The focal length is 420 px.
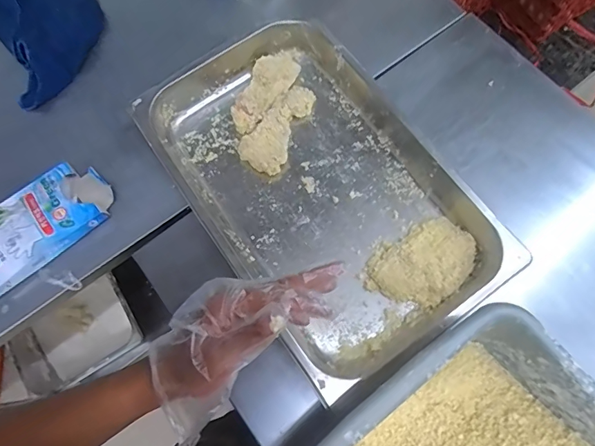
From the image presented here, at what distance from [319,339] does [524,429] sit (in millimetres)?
257

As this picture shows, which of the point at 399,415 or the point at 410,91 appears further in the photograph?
the point at 410,91

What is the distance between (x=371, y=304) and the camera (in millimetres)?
583

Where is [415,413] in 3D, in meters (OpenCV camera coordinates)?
(0.144, 0.232, 0.511)

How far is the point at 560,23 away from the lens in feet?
5.162

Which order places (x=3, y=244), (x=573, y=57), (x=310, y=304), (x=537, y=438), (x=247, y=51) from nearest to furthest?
(x=310, y=304) < (x=537, y=438) < (x=3, y=244) < (x=247, y=51) < (x=573, y=57)

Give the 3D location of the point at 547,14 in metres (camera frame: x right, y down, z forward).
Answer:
(0.909, -0.759, 1.520)

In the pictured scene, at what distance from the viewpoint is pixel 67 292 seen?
2.012 ft

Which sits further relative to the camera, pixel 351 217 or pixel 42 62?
pixel 42 62

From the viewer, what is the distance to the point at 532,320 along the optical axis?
0.433 m

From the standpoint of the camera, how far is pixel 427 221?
61.3 centimetres

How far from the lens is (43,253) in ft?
1.970

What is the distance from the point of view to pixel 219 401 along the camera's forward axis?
317mm

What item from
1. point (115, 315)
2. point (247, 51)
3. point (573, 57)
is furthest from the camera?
point (573, 57)

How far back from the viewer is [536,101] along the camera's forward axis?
68.5cm

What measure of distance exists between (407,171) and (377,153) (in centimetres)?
5.4

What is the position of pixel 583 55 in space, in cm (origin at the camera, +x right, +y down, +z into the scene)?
(108.2, -63.4, 158.2)

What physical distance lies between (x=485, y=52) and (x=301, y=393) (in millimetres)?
613

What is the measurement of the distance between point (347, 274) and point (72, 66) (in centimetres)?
62.4

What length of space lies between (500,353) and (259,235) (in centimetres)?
35.3

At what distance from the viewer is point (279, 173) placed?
25.34 inches

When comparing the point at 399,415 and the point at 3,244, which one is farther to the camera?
the point at 3,244

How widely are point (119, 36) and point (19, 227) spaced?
54.8 centimetres
